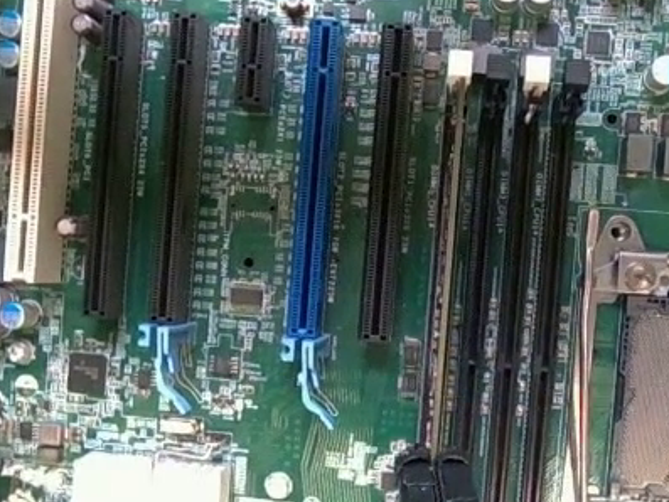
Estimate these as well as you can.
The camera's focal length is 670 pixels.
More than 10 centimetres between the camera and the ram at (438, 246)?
Yes
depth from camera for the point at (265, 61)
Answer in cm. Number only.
19
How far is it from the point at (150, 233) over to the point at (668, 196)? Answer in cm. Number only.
15
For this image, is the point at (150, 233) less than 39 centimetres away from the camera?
Yes
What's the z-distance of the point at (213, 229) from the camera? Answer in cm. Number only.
20
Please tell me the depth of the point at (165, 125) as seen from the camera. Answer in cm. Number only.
20
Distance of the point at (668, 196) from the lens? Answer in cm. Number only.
18
